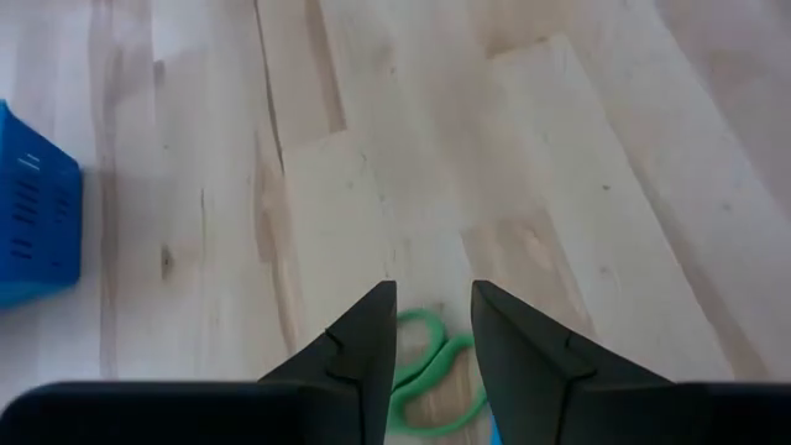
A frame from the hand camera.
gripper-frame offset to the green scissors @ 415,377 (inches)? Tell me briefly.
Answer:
To get to the green scissors @ 415,377: 0 inches left, 3 inches down and 2 inches forward.
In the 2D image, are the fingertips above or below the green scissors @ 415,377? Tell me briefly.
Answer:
In the 2D image, the fingertips are above the green scissors @ 415,377.
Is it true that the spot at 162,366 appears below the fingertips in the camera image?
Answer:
Yes.
